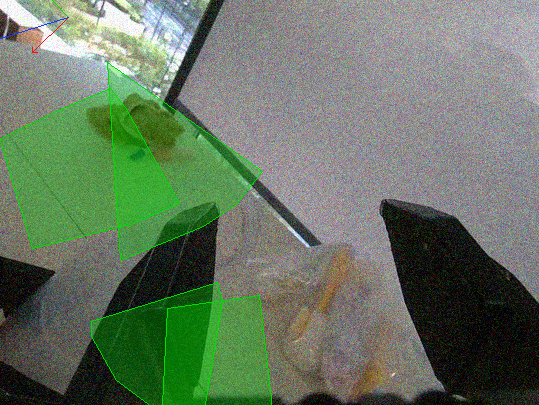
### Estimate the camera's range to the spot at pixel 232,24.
About 808 millimeters.

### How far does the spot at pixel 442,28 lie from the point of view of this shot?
About 576 millimeters.

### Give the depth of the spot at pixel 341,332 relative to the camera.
420 millimeters or so.

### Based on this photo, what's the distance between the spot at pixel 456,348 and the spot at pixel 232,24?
I'd say 883 millimeters.

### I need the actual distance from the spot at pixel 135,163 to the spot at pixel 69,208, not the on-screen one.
Approximately 183 millimeters.

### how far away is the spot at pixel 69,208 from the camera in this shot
It's roughly 434 millimeters from the lens.

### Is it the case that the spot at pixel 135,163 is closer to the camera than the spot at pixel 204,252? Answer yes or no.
no

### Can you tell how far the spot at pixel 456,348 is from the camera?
Roughly 66 millimeters from the viewpoint.

